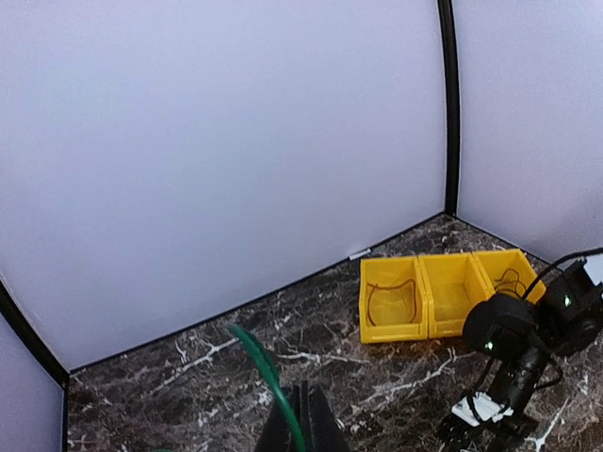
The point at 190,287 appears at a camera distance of 66.5cm.
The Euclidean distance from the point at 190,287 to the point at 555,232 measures 90.1cm.
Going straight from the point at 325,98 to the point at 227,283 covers 45.7cm.
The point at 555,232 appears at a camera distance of 64.1cm.
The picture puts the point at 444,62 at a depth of 75.7cm.
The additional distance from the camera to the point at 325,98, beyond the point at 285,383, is 13.9cm.
